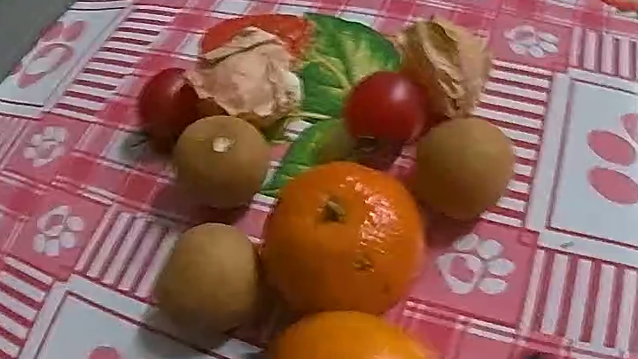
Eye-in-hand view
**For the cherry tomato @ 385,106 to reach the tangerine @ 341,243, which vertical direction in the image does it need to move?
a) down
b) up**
a)

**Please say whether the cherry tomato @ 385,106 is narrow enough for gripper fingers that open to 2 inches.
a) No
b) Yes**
b)

